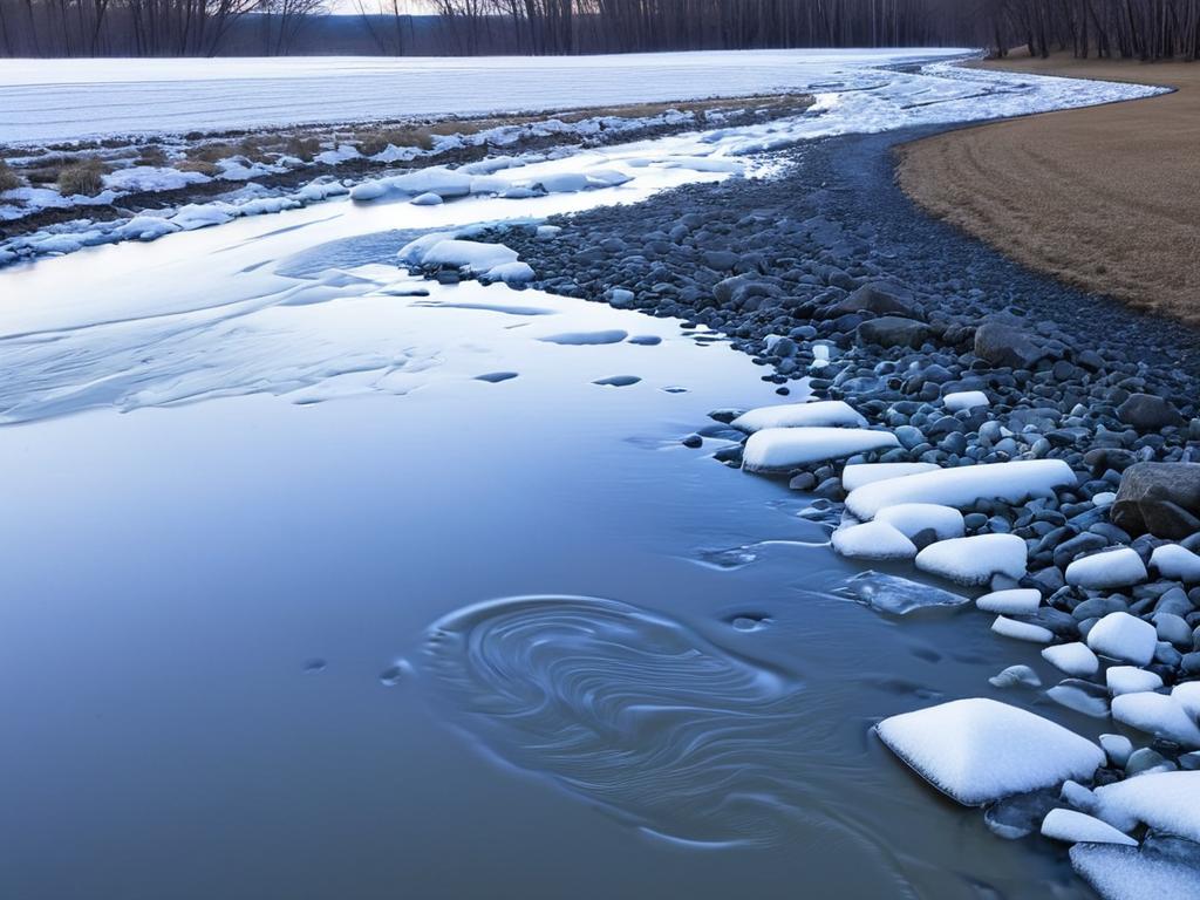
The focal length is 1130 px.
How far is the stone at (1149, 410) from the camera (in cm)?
516.8
